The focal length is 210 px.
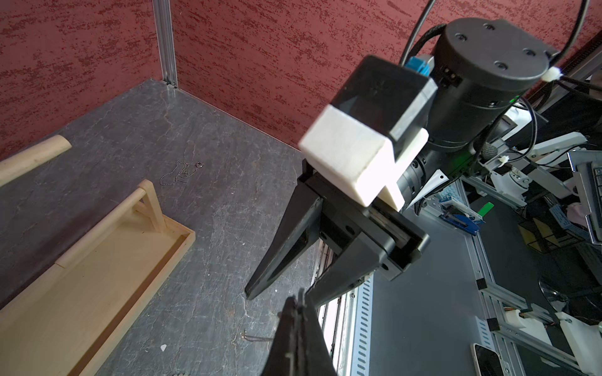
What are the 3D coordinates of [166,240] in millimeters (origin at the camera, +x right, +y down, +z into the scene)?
(-284, 108, 455)

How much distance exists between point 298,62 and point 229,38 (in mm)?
224

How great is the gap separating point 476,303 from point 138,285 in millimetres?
885

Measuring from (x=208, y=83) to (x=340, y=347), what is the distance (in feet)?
2.787

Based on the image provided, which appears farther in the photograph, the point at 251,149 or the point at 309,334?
the point at 251,149

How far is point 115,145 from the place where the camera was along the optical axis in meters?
0.540

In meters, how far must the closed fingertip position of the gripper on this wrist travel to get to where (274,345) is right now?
0.029

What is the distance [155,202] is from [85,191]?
207mm

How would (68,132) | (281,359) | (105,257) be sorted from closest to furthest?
(281,359), (105,257), (68,132)

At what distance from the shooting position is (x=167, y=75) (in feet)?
2.510

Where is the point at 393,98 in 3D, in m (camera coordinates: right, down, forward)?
(0.034, -0.029, 0.075)

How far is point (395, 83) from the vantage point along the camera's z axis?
0.251 feet

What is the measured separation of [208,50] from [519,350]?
1.253 m

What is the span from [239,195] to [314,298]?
484mm

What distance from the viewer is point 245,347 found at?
0.399 m

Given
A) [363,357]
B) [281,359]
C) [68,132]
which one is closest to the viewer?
[281,359]

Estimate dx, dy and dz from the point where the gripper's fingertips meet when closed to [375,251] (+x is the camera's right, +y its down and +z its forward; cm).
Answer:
(4.7, -1.4, 3.3)

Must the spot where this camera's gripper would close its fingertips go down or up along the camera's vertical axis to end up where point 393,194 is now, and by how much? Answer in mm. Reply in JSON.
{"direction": "up", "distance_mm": 46}

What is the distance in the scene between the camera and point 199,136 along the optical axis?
65.2 cm

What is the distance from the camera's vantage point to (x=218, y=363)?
373 millimetres

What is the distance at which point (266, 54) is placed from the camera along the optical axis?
0.644m

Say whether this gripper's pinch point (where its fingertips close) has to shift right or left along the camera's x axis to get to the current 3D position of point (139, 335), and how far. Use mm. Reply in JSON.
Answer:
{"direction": "left", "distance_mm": 271}

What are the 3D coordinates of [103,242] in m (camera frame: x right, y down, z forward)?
(-0.381, 0.102, 0.414)

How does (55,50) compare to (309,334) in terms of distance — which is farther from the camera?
(55,50)

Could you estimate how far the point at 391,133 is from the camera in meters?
0.072

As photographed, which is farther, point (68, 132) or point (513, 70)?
point (68, 132)

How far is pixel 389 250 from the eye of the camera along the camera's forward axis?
0.427 feet
